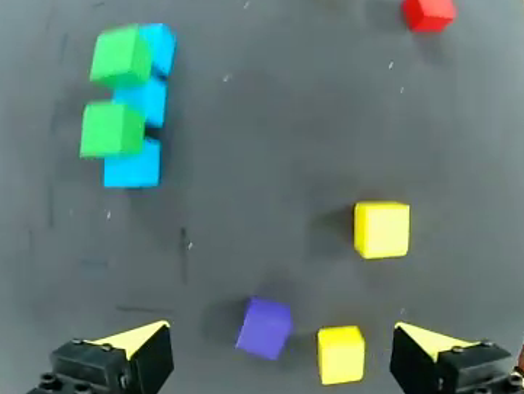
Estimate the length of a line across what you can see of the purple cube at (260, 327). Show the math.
Actual size ≈ 3.2 cm
Endpoints: (244, 322), (290, 336)
Size in pixels = sqrt((290 - 244)^2 + (336 - 322)^2) = 48 px
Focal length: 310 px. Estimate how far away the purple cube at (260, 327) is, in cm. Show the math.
Distance from the camera = focal length * actual size / size in pixels = 310 * 3.2 / 48 = 20.7 cm
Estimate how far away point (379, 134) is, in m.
0.209
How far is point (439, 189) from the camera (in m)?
0.213
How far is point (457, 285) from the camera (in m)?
0.220
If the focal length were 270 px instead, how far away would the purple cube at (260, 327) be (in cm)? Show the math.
Distance from the camera = focal length * actual size / size in pixels = 270 * 3.2 / 48 = 18.0 cm
